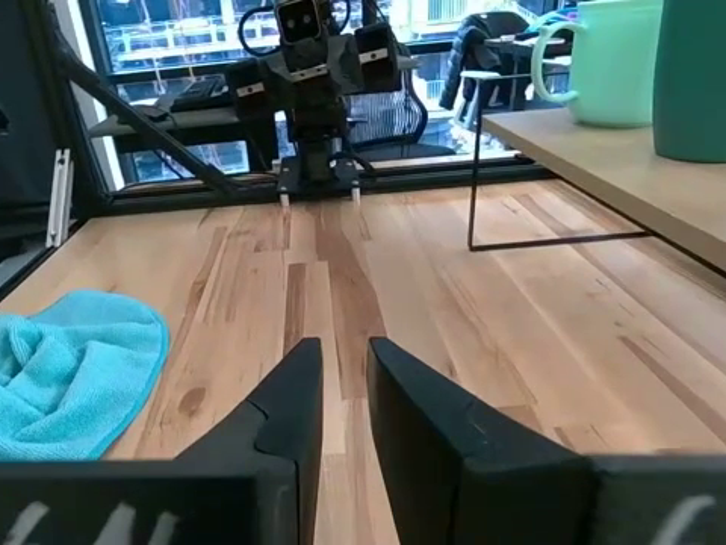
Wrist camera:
Sideways move to line up with the light turquoise mug located at (607, 99), please. (Unit: cm) -> right 23.4
Operator here: in the gripper camera, should I jog up or down to aim at the light turquoise mug located at (607, 99)? -> up
Is the gripper going to be short of the light turquoise mug located at (607, 99) even after moving 20 cm in the direction it points? -> Yes
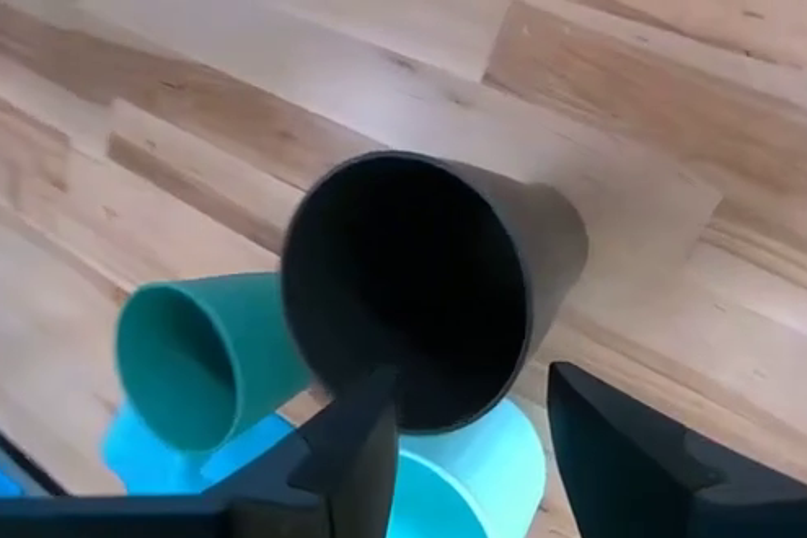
Sideways move to line up with the black cup located at (437, 250), please. (Unit: cm) -> left 0.7
Is the gripper going to be short of the teal cup located at (212, 369) even after moving 34 cm in the direction it points? -> No
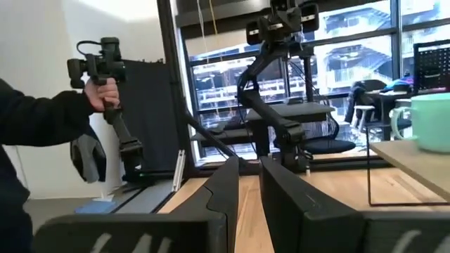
Sideways move to line up with the light turquoise mug located at (429, 109), please. (Unit: cm) -> right 32.2
Is the gripper going to be short of the light turquoise mug located at (429, 109) even after moving 40 cm in the direction it points? -> No
